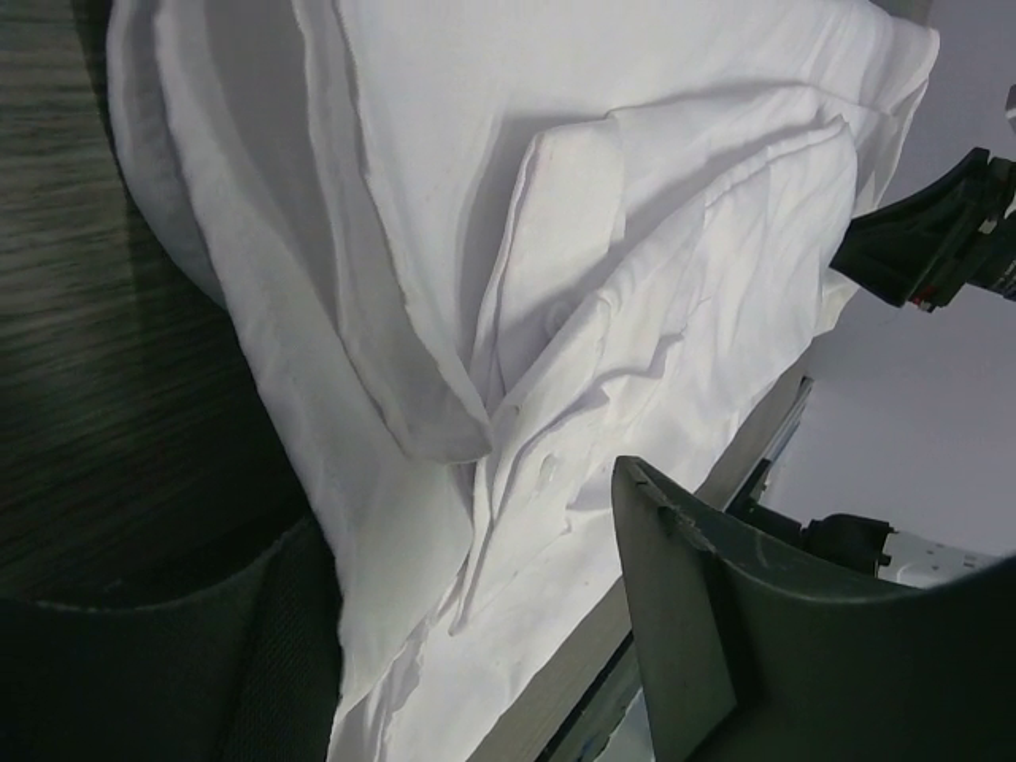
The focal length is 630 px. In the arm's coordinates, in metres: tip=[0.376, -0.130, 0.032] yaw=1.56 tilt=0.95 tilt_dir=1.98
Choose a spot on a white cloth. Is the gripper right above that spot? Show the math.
White cloth: at (351, 135)
Spot straight below the gripper: (478, 452)
Offset right in the image ≈ -0.026 m
Offset up in the image ≈ 0.076 m
Image right, in the arm's axes = (cos(yaw), sin(yaw)) = (cos(1.56), sin(1.56)) = (0.011, 1.000)
Image up, in the arm's axes = (-sin(yaw), cos(yaw)) = (-1.000, 0.011)
Move = offset right × image right + offset up × image up = -0.026 × (0.011, 1.000) + 0.076 × (-1.000, 0.011) = (-0.076, -0.025) m
Goal = tip + move = (0.376, -0.130) + (-0.076, -0.025) = (0.300, -0.155) m
Distance to move = √((-0.076)² + (-0.025)²) = 0.080 m
Lined up (within 0.02 m)? 0.080 ≥ 0.02, so no
